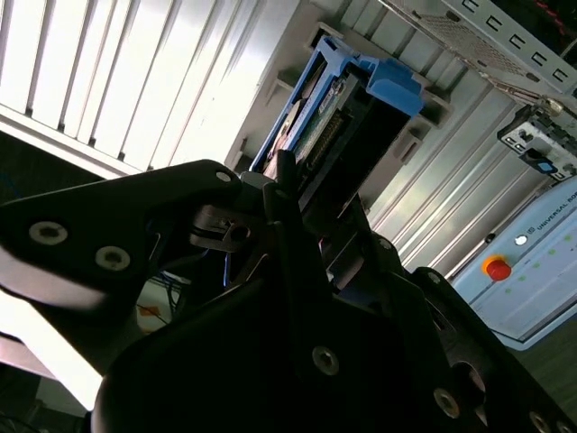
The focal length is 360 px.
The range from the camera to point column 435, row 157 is 468 mm.
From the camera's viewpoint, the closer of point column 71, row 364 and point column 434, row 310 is point column 71, row 364.
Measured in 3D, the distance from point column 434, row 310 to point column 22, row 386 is 2329 mm.
